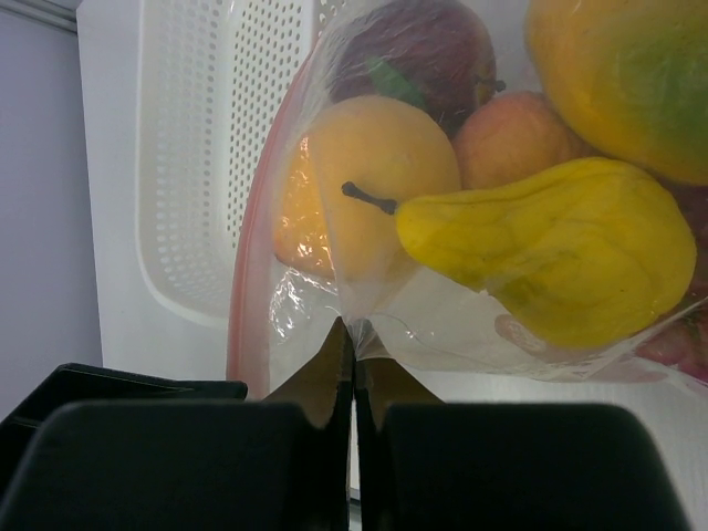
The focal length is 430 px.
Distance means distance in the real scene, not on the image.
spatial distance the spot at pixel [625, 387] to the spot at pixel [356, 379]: 217mm.
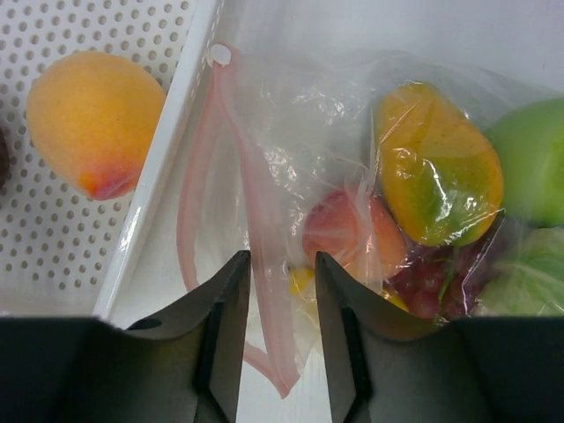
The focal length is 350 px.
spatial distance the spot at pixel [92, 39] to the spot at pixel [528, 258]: 318mm.
